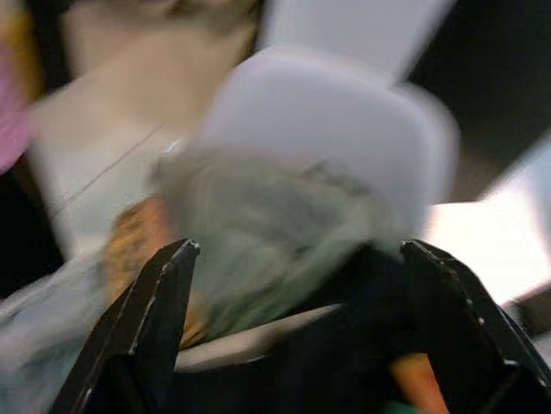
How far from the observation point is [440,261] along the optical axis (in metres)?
0.090

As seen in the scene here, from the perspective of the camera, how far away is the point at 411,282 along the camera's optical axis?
105 millimetres

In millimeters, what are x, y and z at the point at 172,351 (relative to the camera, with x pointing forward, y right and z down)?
(86, -26, 36)

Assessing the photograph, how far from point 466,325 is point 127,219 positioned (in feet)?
1.137

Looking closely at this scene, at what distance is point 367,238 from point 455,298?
0.174 meters

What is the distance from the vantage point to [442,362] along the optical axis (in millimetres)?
85

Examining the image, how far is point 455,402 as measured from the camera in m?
0.079

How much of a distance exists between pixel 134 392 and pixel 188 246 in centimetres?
4.5

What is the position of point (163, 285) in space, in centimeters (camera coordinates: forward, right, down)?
(8.2, -2.7, 1.9)

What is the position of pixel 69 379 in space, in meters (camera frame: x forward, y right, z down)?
(0.063, -0.038, 0.032)

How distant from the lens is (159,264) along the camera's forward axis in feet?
0.292

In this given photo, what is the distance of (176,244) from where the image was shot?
4.15 inches

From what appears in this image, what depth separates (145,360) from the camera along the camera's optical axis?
71mm

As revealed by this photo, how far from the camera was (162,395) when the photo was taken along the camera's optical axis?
79 mm

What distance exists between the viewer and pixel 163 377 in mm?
80

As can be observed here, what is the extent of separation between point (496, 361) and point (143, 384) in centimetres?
7.0
